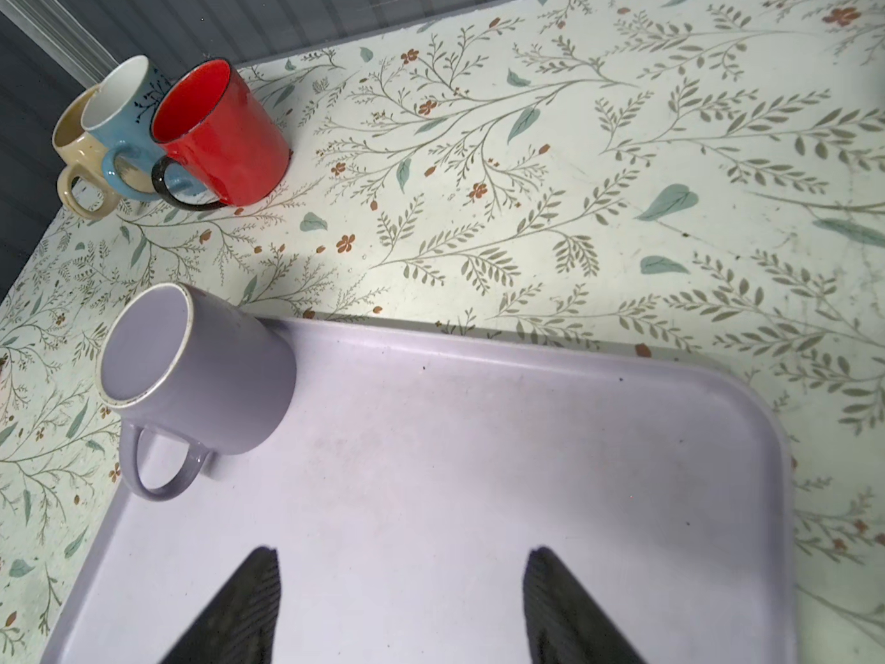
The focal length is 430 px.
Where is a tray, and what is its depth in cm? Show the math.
Position in the image: (447, 452)
Opposite edges: (104, 519), (790, 519)
Span in the image = 790 - 104 = 686 px
Real span ~ 39.5 cm
Distance = focal length * real span / span in the image = 430 * 39.5 / 686 = 24.8 cm
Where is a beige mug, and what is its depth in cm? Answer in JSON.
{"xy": [77, 147], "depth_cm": 42.4}
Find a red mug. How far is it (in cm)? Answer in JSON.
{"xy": [214, 128], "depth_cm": 34.2}
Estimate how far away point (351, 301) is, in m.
0.31
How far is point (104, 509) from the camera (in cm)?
32.8
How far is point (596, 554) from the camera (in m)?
0.19
